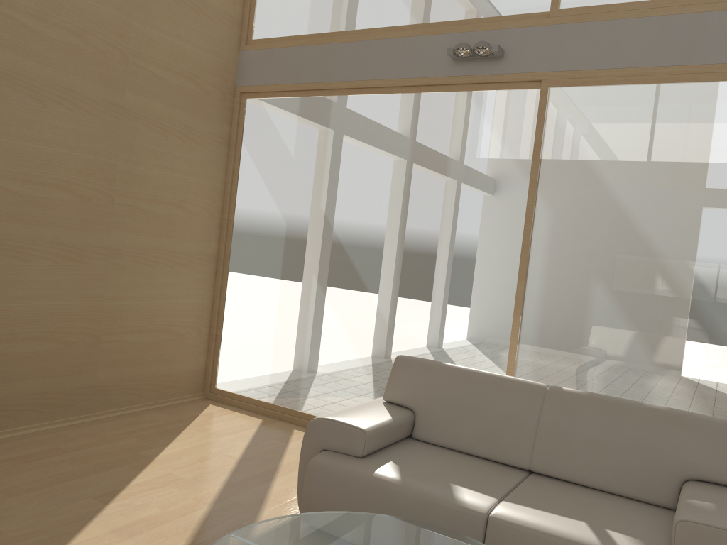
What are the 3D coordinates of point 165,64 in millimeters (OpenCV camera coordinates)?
(-1488, -1563, 4721)

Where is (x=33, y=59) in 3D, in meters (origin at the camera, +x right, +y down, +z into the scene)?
(-2.02, -1.31, 3.87)

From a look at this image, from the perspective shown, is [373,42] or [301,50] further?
[301,50]

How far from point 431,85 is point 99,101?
2.30m

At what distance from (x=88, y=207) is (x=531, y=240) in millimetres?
2986

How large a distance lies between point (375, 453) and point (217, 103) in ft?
11.0

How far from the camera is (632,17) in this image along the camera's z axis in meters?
3.80

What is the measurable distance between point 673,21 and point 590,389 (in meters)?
2.24

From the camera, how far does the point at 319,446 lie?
10.3 ft

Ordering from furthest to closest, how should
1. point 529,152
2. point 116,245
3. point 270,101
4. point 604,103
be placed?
point 270,101, point 116,245, point 529,152, point 604,103

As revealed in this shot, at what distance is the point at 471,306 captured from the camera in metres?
4.29

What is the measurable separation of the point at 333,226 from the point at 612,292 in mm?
2096

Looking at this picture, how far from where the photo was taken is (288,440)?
4.56 meters

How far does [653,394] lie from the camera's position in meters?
3.69

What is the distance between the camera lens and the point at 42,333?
412 cm

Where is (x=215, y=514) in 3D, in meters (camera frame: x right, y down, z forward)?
(-0.76, 1.24, 3.22)

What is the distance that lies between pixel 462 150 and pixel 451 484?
7.82 feet

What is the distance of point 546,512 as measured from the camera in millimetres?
2625

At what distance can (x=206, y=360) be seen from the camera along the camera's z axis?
5466 millimetres

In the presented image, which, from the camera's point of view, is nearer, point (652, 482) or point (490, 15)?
point (652, 482)

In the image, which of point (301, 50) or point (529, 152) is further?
point (301, 50)

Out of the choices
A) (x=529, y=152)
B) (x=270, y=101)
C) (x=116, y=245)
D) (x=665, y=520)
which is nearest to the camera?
(x=665, y=520)

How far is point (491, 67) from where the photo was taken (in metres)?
4.24
